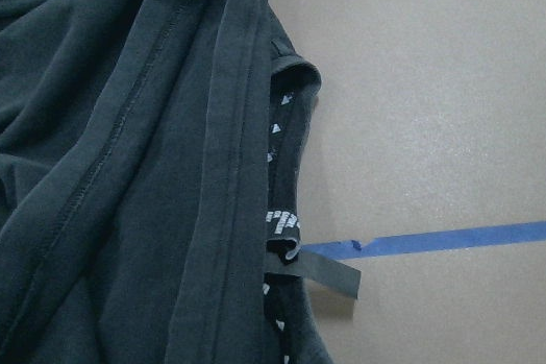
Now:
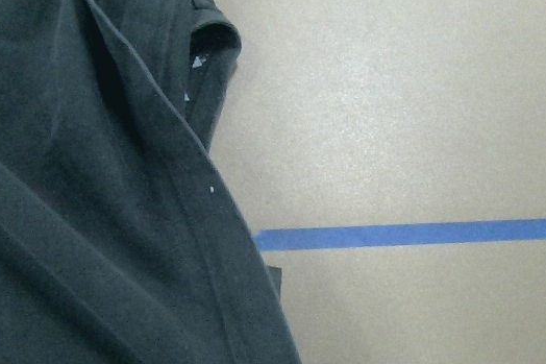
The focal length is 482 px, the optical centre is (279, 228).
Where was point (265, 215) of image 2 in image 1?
[377, 225]
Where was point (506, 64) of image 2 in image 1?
out of view
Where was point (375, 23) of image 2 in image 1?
[460, 54]
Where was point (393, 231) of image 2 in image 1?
[500, 231]
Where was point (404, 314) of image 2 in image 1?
[521, 306]
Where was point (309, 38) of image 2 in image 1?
[402, 73]
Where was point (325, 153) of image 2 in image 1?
[427, 168]
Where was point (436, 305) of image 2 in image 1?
out of view
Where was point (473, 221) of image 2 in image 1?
out of view
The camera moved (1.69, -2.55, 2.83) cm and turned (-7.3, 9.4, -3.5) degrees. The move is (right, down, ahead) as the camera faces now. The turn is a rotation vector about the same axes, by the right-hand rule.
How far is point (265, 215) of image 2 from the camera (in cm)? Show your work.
Match in image 1: (377, 225)
Lens distortion: small
With the camera's turn undone = (377, 225) rotated by (7.3, -9.4, 3.5) degrees = (299, 167)
Parallax in y = 167 - 215 = -48 px
Pixels from centre = 167 - 228 = -61 px
Depth = (focal length * move down - pixels from centre * move ahead) / parallax = (482 * (-2.55) - (-61) * 2.83) / (-48) = (-1229.1 - (-172.63)) / (-48) = -1056.47 / (-48) = 22.0 cm
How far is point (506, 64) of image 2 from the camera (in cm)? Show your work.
Match in image 1: out of view, so can't triangulate
Depth ~ 25.7 cm
